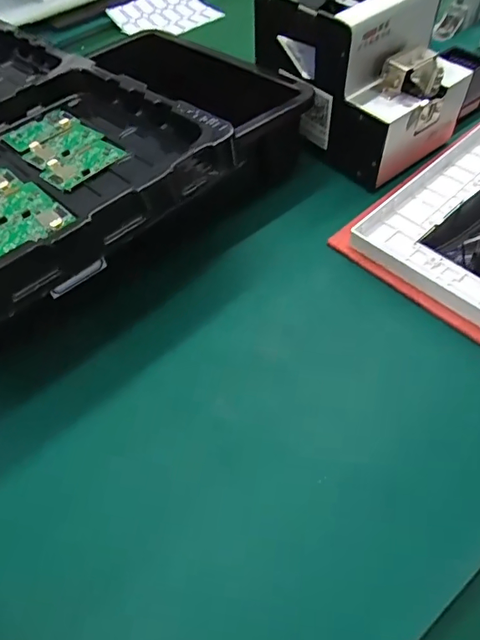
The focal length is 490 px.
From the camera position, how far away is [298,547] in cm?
34.0

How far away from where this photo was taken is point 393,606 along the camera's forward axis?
308 mm

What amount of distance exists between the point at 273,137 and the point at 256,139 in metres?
0.023

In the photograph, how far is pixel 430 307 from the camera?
1.339ft

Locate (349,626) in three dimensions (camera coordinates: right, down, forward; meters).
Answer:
(0.067, 0.188, 0.305)

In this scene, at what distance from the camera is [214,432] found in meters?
0.384

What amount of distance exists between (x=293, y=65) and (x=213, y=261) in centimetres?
21.2

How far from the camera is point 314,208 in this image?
0.485 m

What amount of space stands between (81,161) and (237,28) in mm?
778

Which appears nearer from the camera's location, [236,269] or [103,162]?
[103,162]

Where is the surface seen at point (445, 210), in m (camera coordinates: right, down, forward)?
(0.194, -0.104, 0.465)

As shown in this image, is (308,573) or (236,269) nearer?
(308,573)

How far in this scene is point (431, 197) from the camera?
0.475 m

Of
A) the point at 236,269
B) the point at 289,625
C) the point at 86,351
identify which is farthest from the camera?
the point at 236,269

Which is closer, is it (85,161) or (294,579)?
(294,579)

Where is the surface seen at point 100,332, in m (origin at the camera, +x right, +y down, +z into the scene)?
(-0.113, 0.010, 0.390)

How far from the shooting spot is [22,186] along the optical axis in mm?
389

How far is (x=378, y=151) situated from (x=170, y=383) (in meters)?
0.286

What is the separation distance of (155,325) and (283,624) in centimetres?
23.3

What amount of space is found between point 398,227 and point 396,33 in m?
0.174

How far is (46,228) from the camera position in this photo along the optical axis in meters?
0.348

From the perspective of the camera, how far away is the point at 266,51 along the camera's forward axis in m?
0.480

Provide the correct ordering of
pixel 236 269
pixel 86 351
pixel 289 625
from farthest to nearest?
pixel 236 269
pixel 86 351
pixel 289 625
